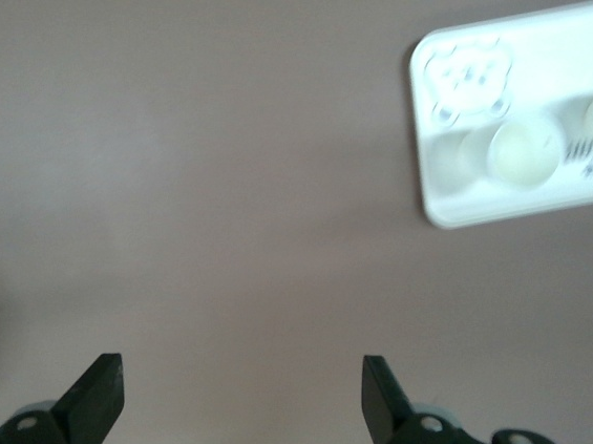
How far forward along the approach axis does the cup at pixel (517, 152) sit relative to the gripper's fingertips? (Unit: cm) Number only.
28.3
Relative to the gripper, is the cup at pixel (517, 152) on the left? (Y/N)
N
